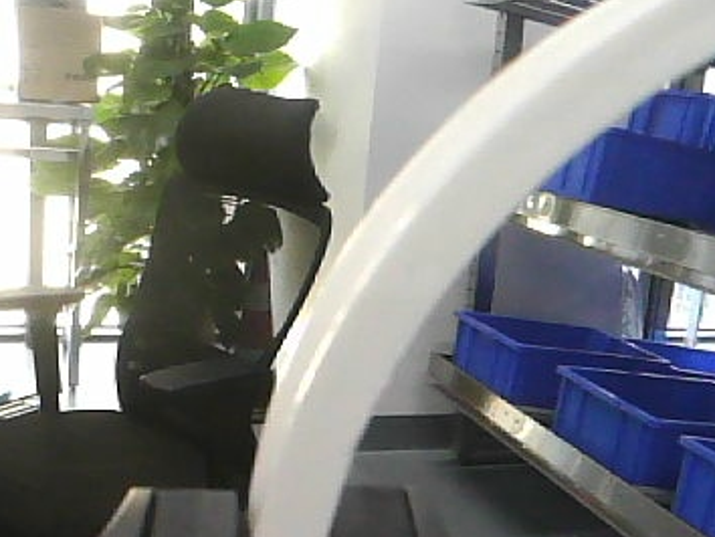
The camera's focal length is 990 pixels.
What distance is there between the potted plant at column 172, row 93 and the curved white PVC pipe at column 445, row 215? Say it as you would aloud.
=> two hundred ninety-seven centimetres
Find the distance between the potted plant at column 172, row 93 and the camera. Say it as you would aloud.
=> two hundred ninety-five centimetres
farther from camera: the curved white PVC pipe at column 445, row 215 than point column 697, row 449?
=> nope
